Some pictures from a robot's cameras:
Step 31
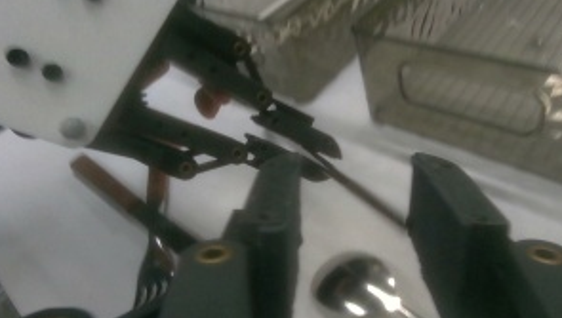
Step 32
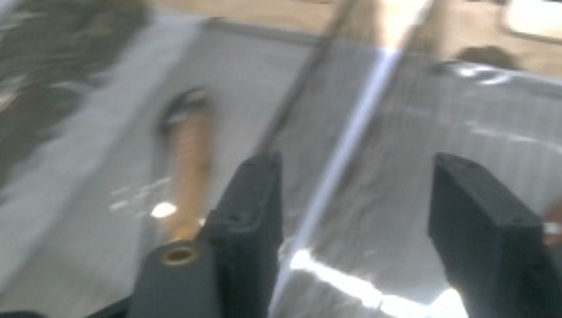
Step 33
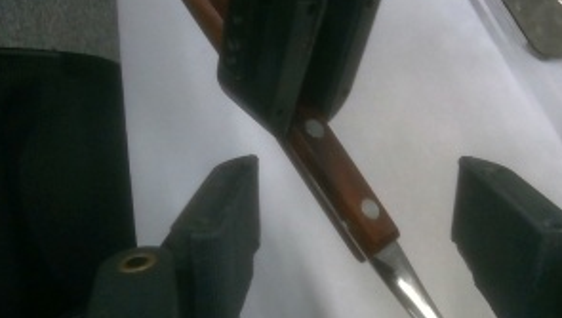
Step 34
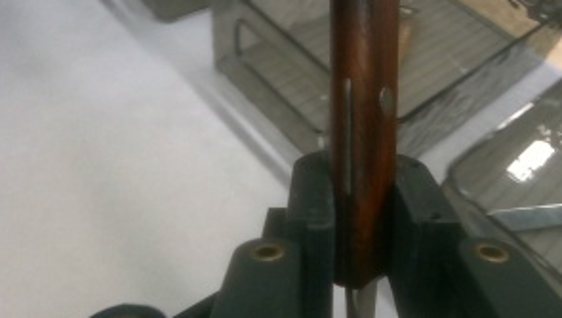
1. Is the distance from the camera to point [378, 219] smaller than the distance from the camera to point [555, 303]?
no
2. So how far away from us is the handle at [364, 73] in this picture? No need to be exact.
0.08 metres
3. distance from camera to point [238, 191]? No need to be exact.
0.25 metres
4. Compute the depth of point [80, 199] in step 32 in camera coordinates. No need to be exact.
0.27 metres
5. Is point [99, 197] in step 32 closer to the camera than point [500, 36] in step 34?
yes
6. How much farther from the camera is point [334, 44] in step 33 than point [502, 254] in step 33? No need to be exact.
0.04 metres
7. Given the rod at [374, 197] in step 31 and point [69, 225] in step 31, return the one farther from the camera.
point [69, 225] in step 31
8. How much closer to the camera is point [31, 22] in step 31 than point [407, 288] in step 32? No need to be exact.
0.08 metres
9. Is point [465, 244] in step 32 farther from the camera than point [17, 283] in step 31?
no
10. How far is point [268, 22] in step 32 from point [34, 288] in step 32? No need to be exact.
0.23 metres
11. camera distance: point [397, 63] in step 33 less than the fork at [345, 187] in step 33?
no
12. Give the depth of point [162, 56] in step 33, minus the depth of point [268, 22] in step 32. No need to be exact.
-0.13 metres
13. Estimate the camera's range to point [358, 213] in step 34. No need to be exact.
0.08 metres
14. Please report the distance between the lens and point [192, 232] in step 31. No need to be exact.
0.28 metres
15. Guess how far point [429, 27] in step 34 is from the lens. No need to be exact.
0.36 metres
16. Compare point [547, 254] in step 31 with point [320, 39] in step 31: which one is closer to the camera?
point [547, 254] in step 31
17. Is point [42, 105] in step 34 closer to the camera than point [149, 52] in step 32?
yes
